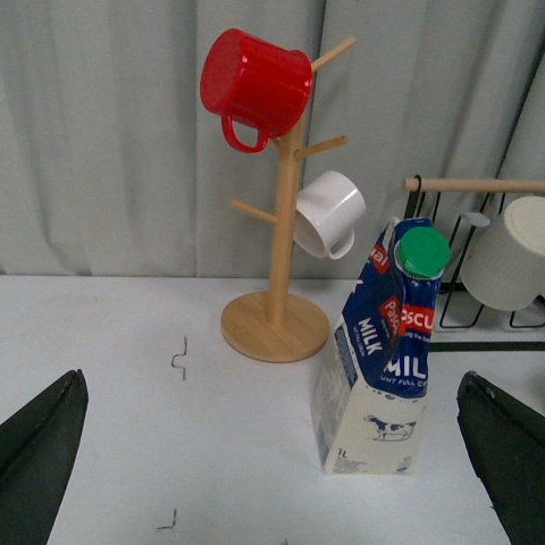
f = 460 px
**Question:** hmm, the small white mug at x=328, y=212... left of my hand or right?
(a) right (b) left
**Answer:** a

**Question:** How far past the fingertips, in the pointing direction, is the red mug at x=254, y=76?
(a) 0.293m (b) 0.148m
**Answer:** a

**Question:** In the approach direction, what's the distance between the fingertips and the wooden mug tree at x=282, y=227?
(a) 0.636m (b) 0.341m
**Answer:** b

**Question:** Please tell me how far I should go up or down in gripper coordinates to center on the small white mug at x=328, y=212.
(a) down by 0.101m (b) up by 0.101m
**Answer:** a

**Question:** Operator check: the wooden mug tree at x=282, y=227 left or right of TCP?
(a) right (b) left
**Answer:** a

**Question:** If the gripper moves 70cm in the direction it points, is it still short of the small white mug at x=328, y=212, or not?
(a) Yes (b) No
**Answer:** b

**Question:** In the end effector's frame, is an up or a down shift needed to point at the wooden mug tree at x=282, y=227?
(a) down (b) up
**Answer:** a

